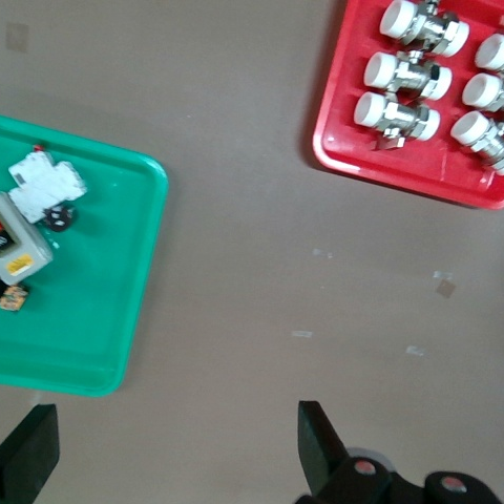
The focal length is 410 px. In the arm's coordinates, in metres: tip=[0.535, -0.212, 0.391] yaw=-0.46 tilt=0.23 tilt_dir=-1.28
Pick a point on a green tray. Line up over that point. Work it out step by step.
Green tray: at (109, 273)
Going straight down, the gripper lands at: (152, 235)
Offset right in the picture: about -0.059 m
Offset up in the picture: about -0.054 m
Picture right, in the arm's axes = (cos(yaw), sin(yaw)) = (cos(-0.46), sin(-0.46)) = (0.896, -0.444)
Picture up, in the arm's axes = (-sin(yaw), cos(yaw)) = (0.444, 0.896)
Move = offset right * picture right + offset up * picture up = -0.059 * (0.896, -0.444) + (-0.054) * (0.444, 0.896) = (-0.077, -0.022) m
Goal = tip + move = (0.535, -0.212) + (-0.077, -0.022) = (0.458, -0.234) m
Distance to move = sqrt((-0.077)^2 + (-0.022)^2) = 0.080 m
Lined up before moving (within 0.02 m)? 0.080 >= 0.02, so no
